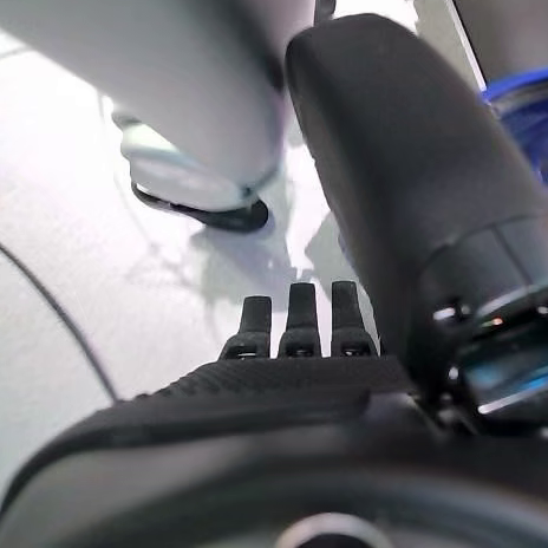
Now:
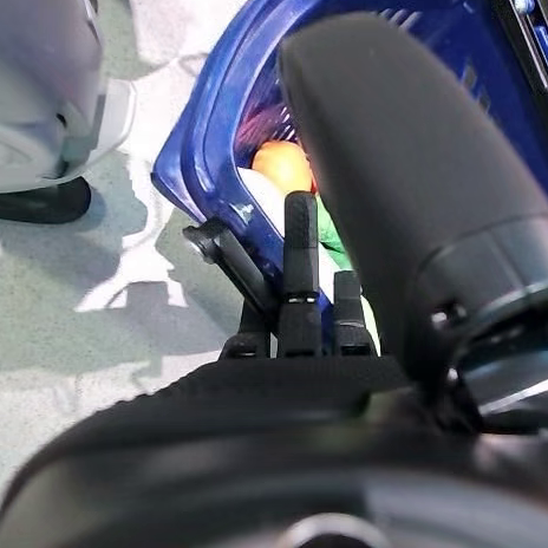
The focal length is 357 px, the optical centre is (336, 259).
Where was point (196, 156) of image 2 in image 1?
hidden
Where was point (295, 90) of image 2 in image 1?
on the gripper
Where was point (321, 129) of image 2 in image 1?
on the gripper
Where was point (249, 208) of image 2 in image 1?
hidden
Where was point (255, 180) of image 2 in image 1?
hidden
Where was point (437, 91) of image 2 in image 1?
on the gripper
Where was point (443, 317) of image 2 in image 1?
on the gripper
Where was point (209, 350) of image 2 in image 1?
hidden
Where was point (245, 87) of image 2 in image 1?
hidden
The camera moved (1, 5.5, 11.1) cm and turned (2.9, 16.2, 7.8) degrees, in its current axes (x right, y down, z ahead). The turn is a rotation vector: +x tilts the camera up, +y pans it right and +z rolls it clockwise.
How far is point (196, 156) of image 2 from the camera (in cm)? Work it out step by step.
In image 1: hidden, so can't triangulate
Depth ≈ 15.1 cm
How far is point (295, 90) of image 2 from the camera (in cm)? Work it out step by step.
In image 1: it moves with the camera, so can't triangulate
Depth ≈ 8.3 cm
